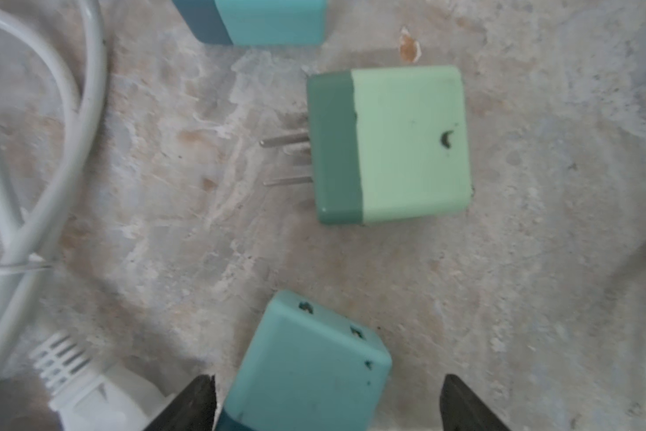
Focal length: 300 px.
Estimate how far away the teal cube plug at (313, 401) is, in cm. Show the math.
True size ≈ 4.0 cm
Edges: (239, 369), (368, 425)
Size in the image = √((368 − 239)² + (425 − 369)²) = 141 px
Distance = focal length × true size ÷ size in the image = 300 × 4.0 ÷ 141 = 8.5 cm
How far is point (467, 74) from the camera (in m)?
0.109
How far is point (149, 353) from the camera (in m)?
0.109
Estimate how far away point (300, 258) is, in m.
0.109
